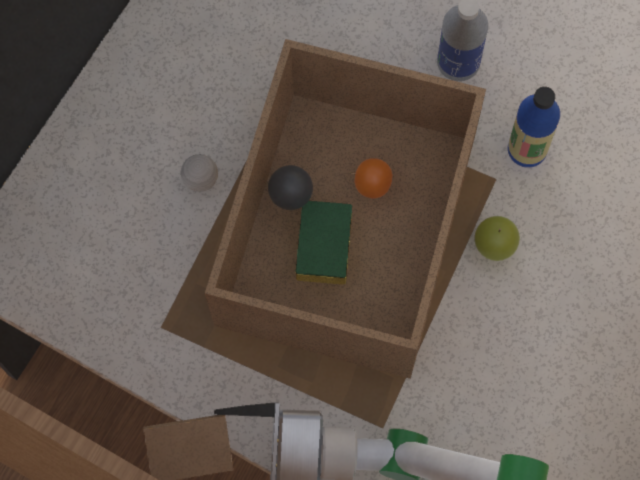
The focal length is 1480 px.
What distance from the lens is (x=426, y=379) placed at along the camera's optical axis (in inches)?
85.00

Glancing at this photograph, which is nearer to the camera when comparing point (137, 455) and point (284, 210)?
point (284, 210)

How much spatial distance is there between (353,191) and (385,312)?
0.645 feet

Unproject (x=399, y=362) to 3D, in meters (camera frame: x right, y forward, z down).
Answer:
(0.112, 2.085, 0.173)

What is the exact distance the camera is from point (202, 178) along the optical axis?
2.209 metres

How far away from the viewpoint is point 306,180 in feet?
7.087

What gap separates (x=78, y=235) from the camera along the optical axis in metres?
2.235

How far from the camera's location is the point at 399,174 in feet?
7.401

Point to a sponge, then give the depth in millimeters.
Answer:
[324,242], 2180 millimeters

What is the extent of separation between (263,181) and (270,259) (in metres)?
0.118

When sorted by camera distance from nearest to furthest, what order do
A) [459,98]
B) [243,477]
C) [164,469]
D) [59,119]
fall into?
[164,469], [459,98], [59,119], [243,477]

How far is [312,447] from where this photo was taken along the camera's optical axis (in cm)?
201.5

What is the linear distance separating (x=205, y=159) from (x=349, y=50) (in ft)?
0.995

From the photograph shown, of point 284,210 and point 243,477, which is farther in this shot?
point 243,477

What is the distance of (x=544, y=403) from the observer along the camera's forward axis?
2.146m

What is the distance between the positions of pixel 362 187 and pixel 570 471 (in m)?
0.512

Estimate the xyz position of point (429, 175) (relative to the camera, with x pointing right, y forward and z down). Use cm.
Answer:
(16.7, 225.5, -9.8)

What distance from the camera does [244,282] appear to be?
7.228 ft
